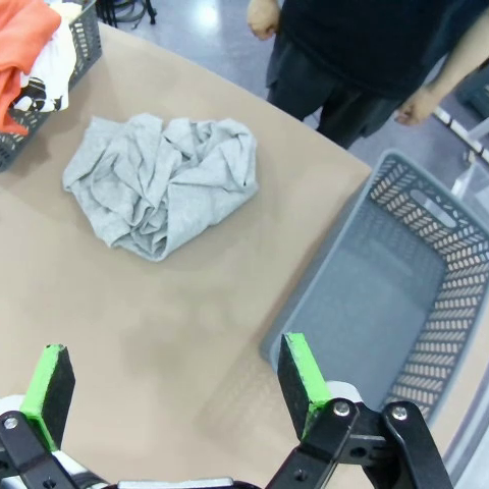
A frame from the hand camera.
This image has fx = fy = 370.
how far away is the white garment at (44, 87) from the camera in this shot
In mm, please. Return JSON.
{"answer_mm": 417}

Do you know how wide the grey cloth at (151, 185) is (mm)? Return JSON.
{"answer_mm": 268}

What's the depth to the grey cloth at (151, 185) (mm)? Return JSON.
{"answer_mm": 467}

